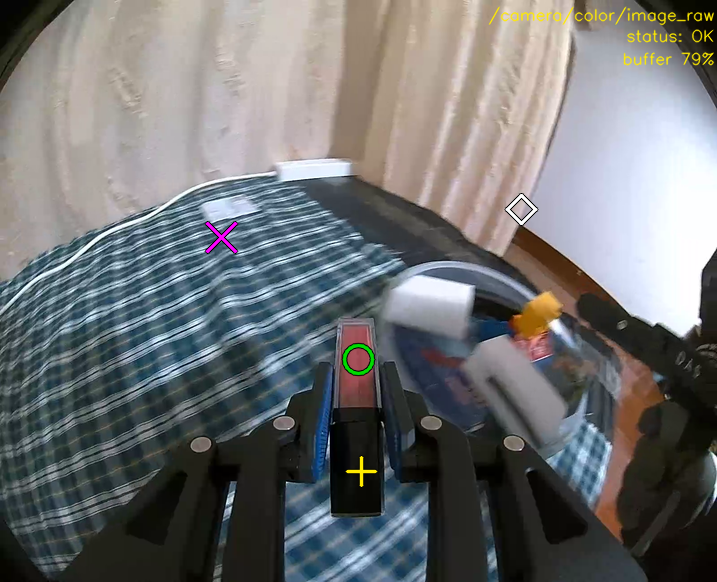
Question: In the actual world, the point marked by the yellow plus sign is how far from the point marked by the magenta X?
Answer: roughly 32.3 centimetres

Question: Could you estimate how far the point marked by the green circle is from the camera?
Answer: 12.1 centimetres or so.

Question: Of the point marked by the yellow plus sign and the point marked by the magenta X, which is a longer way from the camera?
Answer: It's the point marked by the magenta X.

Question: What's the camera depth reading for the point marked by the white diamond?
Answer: 120.7 centimetres from the camera.

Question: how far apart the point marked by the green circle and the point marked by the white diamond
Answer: Somewhere around 149.1 centimetres.

